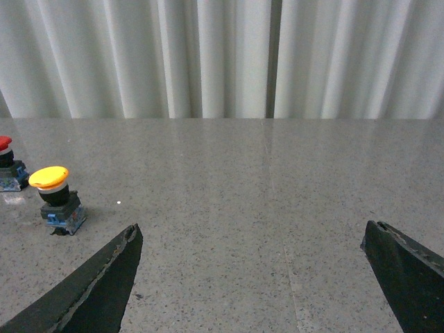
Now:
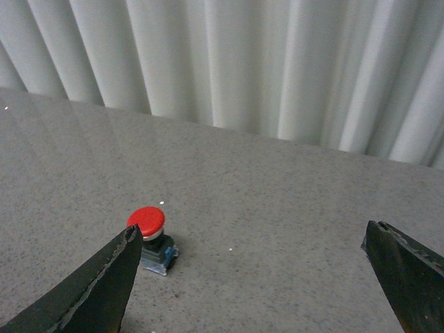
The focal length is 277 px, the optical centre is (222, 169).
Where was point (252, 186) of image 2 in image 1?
[98, 142]
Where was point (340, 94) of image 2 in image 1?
[161, 79]
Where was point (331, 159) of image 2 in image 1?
[160, 123]
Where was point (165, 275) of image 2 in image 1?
[21, 189]
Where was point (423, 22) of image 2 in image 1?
[190, 27]
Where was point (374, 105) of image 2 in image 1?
[180, 82]
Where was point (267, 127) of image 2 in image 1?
[117, 114]
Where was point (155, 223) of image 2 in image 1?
[4, 141]
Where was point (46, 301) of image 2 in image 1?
on the gripper
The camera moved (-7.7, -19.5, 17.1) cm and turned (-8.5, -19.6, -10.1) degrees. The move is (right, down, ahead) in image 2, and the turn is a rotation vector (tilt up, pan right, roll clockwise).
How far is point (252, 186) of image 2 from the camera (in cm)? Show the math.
In image 1: (98, 142)
Lens distortion: small
With the camera's turn undone = (98, 142) rotated by (8.5, 19.6, 10.1) degrees = (208, 91)
Disparity in y = 91 − 186 = -95 px
Pixels from centre = 91 − 169 = -78 px
Depth = (focal length × move down − pixels from centre × move ahead) / disparity = (277 × (-19.5) − (-78) × 17.1) / (-95) = (-5401.5 − (-1333.8)) / (-95) = -4067.7 / (-95) = 42.8 cm
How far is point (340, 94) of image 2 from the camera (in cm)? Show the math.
In image 1: (161, 79)
Lens distortion: small
With the camera's turn undone = (161, 79) rotated by (8.5, 19.6, 10.1) degrees = (277, 30)
Disparity in y = 30 − 94 = -64 px
Pixels from centre = 30 − 169 = -139 px
Depth = (focal length × move down − pixels from centre × move ahead) / disparity = (277 × (-19.5) − (-139) × 17.1) / (-64) = (-5401.5 − (-2376.9)) / (-64) = -3024.6 / (-64) = 47.3 cm
